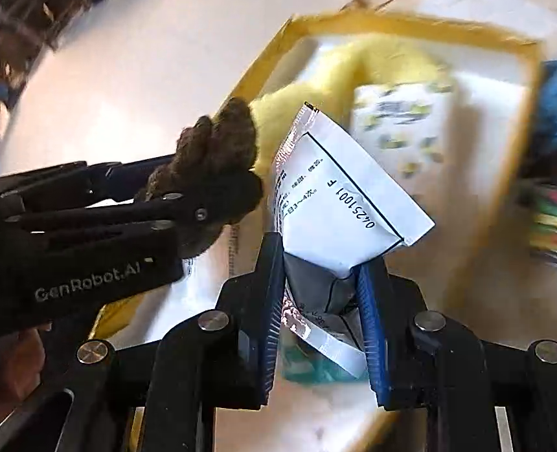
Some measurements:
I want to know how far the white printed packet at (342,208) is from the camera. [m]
approximately 0.114 meters

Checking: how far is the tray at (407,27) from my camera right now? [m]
approximately 0.197 meters

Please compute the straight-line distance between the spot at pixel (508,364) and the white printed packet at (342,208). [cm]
approximately 6.4 centimeters

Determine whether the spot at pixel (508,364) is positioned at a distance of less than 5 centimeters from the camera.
no

